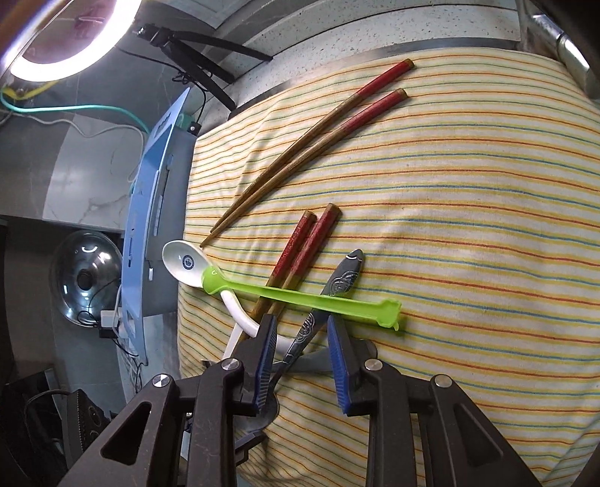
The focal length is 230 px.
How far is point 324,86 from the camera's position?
0.497 feet

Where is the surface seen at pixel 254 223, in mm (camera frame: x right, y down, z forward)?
(-36, -16, 178)

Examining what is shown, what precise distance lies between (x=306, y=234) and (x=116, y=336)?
2.224 ft

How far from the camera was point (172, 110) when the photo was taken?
0.278m

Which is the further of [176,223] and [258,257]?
[176,223]

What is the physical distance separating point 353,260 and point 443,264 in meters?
0.046

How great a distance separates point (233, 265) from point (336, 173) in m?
0.112

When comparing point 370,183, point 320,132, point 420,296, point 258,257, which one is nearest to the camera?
point 420,296

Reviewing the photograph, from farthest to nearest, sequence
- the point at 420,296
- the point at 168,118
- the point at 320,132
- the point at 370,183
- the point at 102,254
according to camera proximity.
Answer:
the point at 102,254 > the point at 168,118 > the point at 320,132 > the point at 370,183 > the point at 420,296

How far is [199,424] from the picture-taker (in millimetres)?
45

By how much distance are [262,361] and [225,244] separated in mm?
136

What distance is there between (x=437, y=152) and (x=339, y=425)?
164mm

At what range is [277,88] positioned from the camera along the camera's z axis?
252mm

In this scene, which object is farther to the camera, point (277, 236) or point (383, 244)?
point (277, 236)

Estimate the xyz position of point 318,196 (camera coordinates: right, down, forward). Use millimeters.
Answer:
(12, -29, 144)

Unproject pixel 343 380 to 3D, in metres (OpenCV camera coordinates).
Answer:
(0.016, 0.048, 0.071)

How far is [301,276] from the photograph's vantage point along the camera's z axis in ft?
0.464

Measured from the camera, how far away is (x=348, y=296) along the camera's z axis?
120mm

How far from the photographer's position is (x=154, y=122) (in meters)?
0.478

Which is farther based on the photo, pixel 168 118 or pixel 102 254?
pixel 102 254

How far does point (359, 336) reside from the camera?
0.371 feet

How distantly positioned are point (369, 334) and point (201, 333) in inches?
7.01

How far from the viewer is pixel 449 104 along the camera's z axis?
9.4 cm
